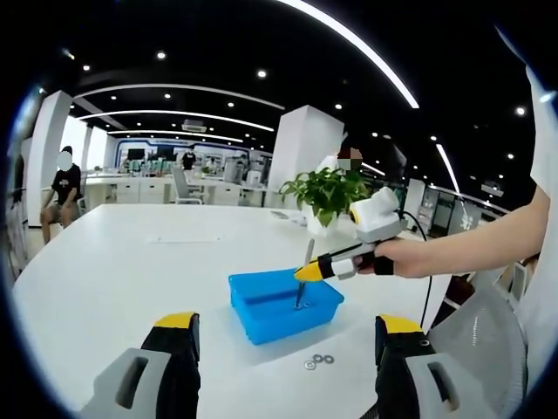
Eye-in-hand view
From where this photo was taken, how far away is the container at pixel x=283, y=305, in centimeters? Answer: 32.1 centimeters
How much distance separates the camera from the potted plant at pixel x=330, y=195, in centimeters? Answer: 68.6 centimeters
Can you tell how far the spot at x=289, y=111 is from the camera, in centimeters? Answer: 332.2 centimeters
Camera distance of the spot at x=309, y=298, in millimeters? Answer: 354 millimeters
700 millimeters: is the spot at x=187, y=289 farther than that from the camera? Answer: nope
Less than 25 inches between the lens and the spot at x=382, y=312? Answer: yep
